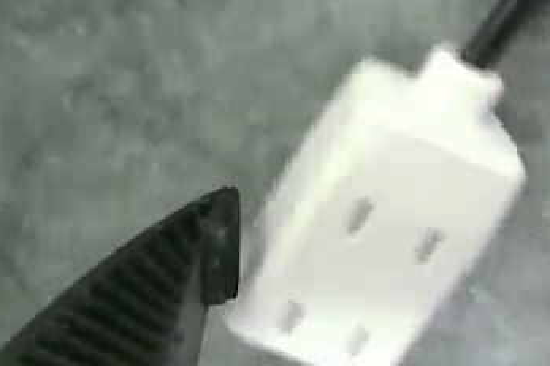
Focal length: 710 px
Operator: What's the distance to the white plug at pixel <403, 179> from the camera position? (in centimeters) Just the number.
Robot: 10.3
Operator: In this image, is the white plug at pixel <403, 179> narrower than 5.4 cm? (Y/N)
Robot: Y.
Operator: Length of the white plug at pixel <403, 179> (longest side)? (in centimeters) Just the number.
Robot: 5.6
